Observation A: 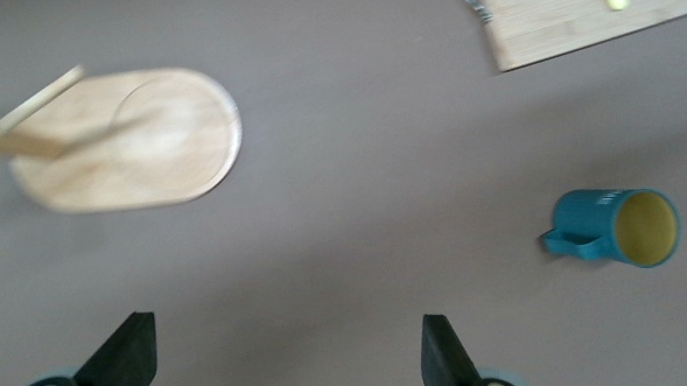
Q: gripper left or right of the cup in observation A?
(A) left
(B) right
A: (A)
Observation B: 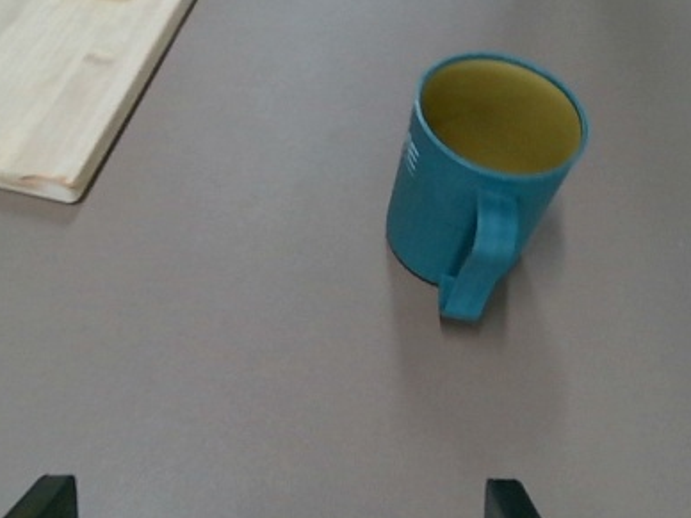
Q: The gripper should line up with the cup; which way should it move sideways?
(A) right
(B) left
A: (A)
